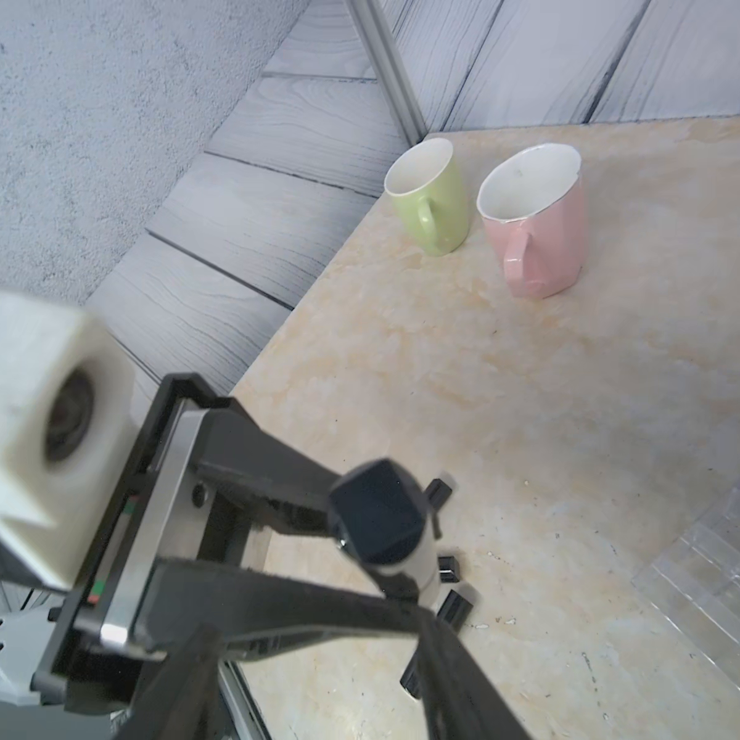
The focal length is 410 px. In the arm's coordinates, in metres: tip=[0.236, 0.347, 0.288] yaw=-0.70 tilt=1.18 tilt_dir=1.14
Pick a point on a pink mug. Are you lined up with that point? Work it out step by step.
Pink mug: at (513, 191)
Spot straight below the gripper: (537, 696)
Offset right in the picture ≈ 0.097 m, after correcting for the viewing angle (in raw pixels, the point is left of the landing spot)
Offset up in the picture ≈ 0.348 m
Picture right, in the arm's axes = (cos(yaw), sin(yaw)) = (cos(-0.70), sin(-0.70)) = (0.765, -0.644)
Picture up, in the arm's axes = (-sin(yaw), cos(yaw)) = (0.644, 0.765)
Move = offset right · picture right + offset up · picture up = 0.097 · (0.765, -0.644) + 0.348 · (0.644, 0.765) = (0.298, 0.204) m
New position = tip + move = (0.236, 0.347) + (0.298, 0.204) = (0.534, 0.551) m
Length of the move = √(0.298² + 0.204²) = 0.361 m
Lined up (within 0.02 m)? 0.361 ≥ 0.02, so no
